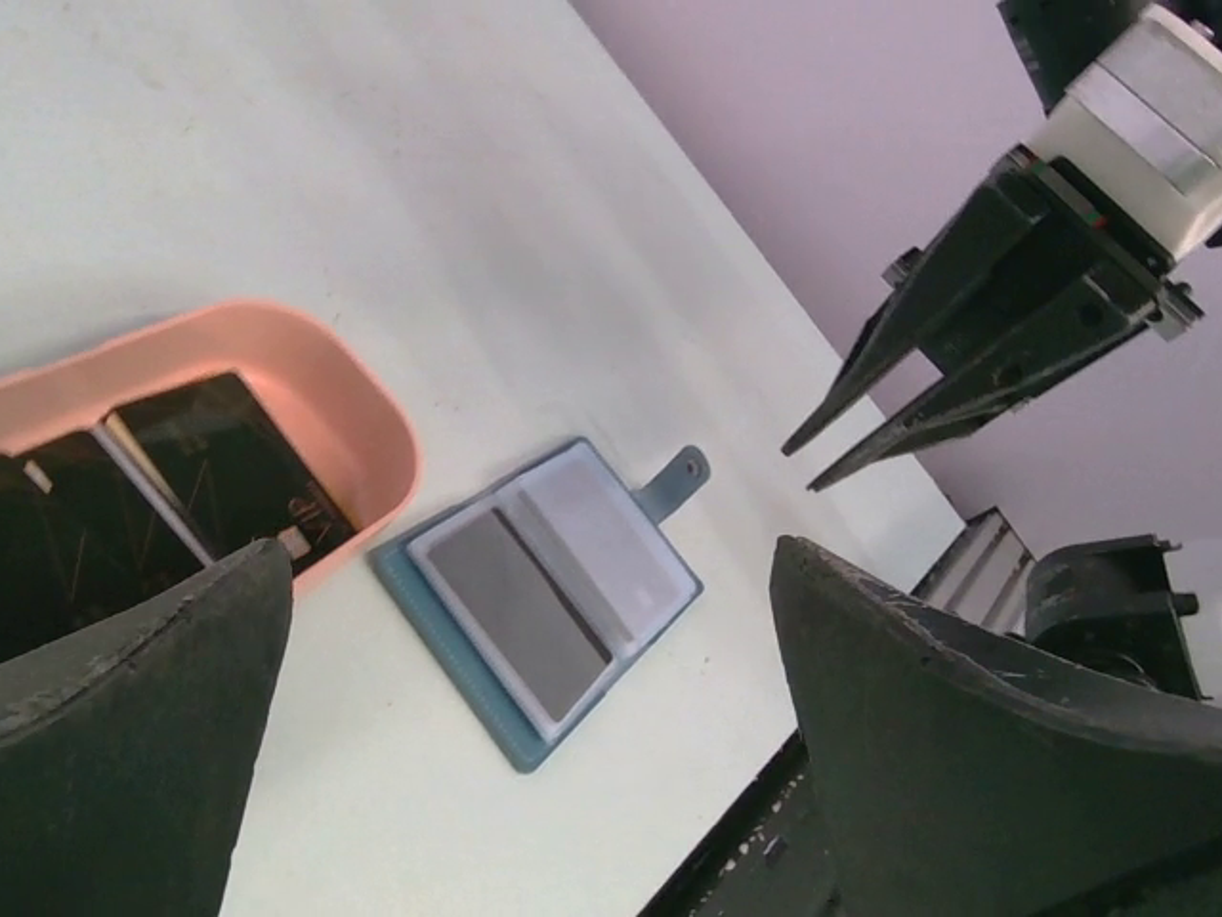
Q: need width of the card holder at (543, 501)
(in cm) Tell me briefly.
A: About 10.1 cm, judging by the image.
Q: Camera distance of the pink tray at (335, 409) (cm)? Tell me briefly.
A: Estimated at 33.0 cm.
